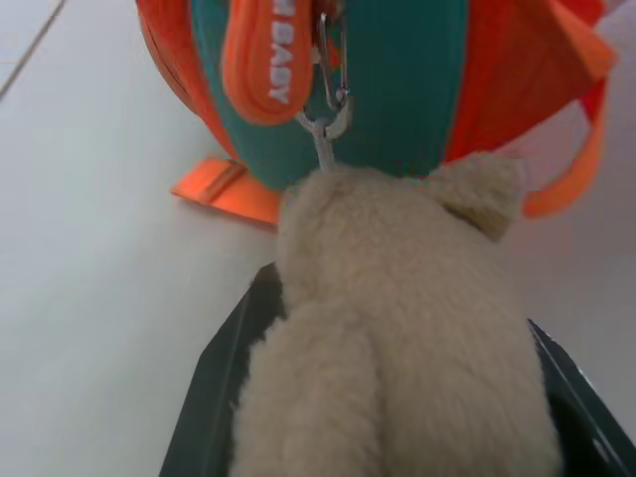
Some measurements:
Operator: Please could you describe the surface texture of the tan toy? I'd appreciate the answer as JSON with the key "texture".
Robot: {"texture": "fuzzy"}
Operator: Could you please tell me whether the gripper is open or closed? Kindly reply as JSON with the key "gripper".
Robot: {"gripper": "open"}
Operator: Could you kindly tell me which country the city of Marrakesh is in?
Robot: Morocco
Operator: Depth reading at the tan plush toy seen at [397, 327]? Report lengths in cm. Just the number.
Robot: 5.7
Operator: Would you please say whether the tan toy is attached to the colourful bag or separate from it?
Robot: Attached to the bag
